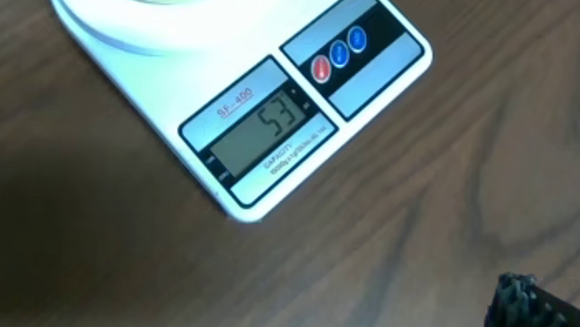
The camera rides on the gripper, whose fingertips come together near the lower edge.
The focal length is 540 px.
How far is the blue button at <357, 35> from where the fingertips are? In mm, please. 233
how far in front of the tool tip is the display, along the approach
In mm, please. 184
tcp to the red button at <320, 63> along the approach axis, how far
In mm, please. 209
So if I just push forward from here, do I pass within 41 millimeters of the display? No
Where is the scale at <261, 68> left-right relative to the gripper fingers, and how far? In mm, please. Use signs: + is left. -14
Sideways move to line up with the red button at <320, 63>, please. In mm, please. Positive means left. -47
